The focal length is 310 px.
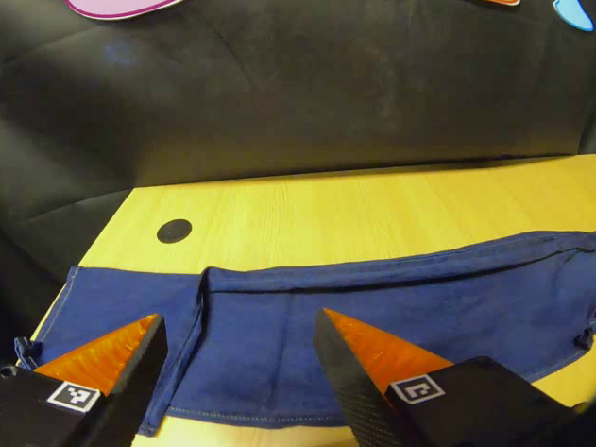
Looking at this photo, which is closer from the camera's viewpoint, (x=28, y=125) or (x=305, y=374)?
(x=305, y=374)

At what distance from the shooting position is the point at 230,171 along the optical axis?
532mm

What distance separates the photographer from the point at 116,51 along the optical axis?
336 millimetres

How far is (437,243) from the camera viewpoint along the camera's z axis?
39.0 cm

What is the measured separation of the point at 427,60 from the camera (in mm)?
370

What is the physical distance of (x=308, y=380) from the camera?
0.801ft

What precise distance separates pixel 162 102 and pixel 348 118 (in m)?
0.303

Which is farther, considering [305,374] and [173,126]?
[173,126]

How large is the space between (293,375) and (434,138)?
0.464 m

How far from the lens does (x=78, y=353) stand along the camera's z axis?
8.9 cm

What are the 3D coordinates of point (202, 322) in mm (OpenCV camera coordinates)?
(-98, 124, 300)

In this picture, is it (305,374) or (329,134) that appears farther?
(329,134)

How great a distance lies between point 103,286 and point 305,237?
29.8 cm

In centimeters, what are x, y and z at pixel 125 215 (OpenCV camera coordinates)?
(-31.6, -1.1, 49.1)

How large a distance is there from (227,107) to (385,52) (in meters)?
0.267

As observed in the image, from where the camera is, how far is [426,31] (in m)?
0.335

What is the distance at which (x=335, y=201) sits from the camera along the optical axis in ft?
1.572

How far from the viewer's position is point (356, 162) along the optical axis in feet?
1.703

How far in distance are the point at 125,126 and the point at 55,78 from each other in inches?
7.18

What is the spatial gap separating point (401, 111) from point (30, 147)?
0.742 m

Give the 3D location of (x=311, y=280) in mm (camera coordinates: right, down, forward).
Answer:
(16, 71, 328)
